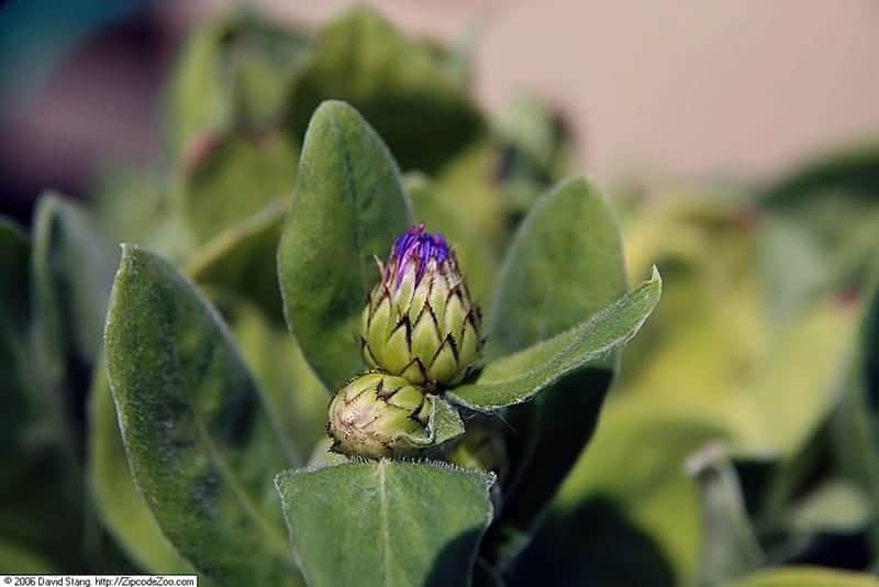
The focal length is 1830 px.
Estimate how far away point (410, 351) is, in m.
0.25
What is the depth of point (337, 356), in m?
0.26
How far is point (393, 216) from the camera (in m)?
0.27
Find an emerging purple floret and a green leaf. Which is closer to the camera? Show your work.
Emerging purple floret: pixel (418, 252), depth ≈ 24.6 cm
Green leaf: pixel (546, 313), depth ≈ 27.4 cm
Depths: 24.6 < 27.4
Closer to the camera: emerging purple floret
